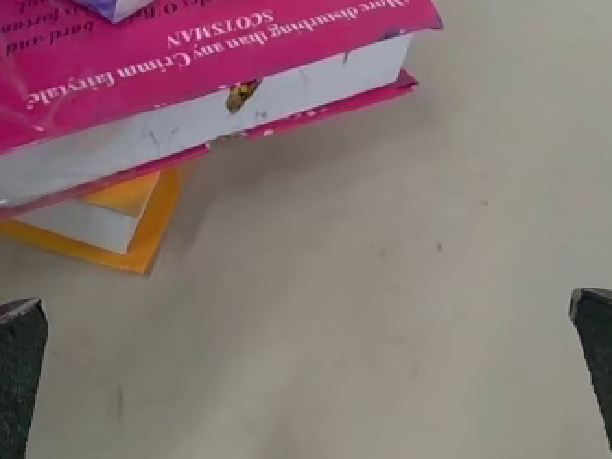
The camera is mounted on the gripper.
Prompt: Camera distance of pixel x=246, y=404? Tell me briefly.
Response: Close to 19.0 cm.

Prompt: So how far away from us is pixel x=131, y=122 in this picture? Answer in a sentence.
Response: It's about 18.1 cm away.

Prompt: Looking at this photo, what's the depth of pixel x=0, y=159? Tell me briefly.
Response: 16.5 cm, roughly.

Prompt: distance camera pixel x=480, y=223
Answer in a sentence.
Response: Pixel x=480, y=223 sits about 23.9 cm away.

Prompt: What's the distance from my viewpoint to pixel x=454, y=365? Tell me briefly.
Response: Approximately 20.6 cm.

Prompt: Check: pixel x=378, y=428 nearer than 35 cm to camera? (Y/N)
Response: Y

